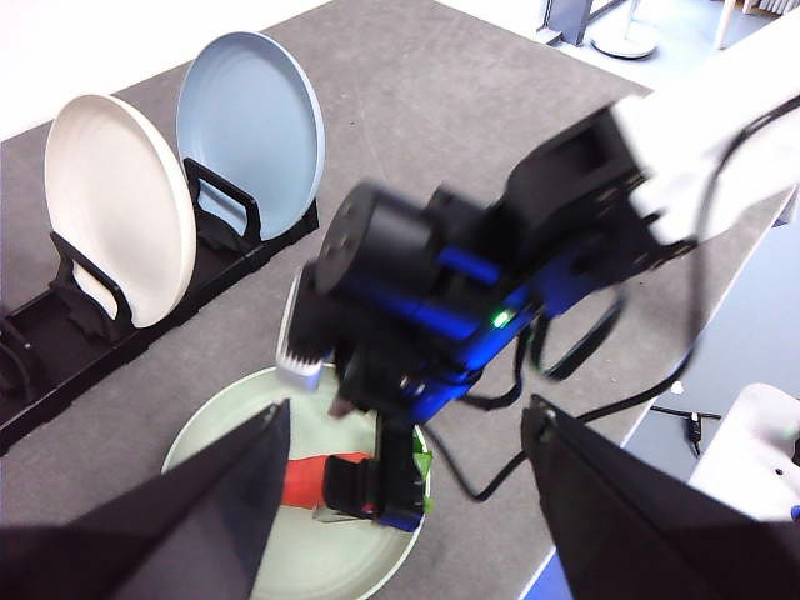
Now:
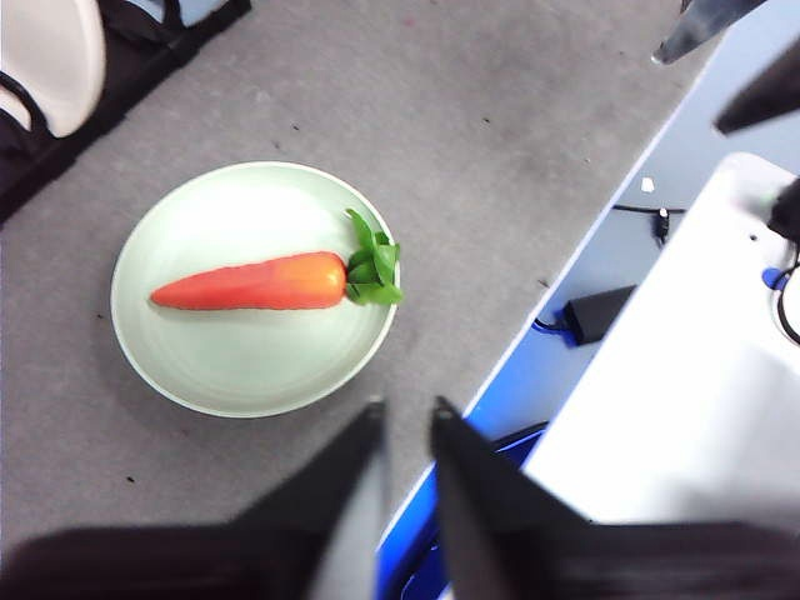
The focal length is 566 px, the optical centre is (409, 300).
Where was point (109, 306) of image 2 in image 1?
hidden
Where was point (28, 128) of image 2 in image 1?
[114, 318]
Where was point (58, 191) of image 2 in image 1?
[127, 374]
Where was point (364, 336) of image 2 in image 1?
[391, 545]
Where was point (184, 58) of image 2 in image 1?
[257, 265]
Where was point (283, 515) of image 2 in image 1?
on the gripper
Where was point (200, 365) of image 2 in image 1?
hidden
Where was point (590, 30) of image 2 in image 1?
hidden
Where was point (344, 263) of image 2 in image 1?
hidden
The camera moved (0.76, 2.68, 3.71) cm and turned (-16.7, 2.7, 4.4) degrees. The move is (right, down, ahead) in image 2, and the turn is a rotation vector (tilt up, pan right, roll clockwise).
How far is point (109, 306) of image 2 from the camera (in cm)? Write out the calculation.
Match in image 1: hidden, so can't triangulate
Depth by eye ≈ 42.2 cm
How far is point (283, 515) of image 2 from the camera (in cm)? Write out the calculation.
Match in image 1: it moves with the camera, so can't triangulate
Depth by eye ≈ 8.0 cm
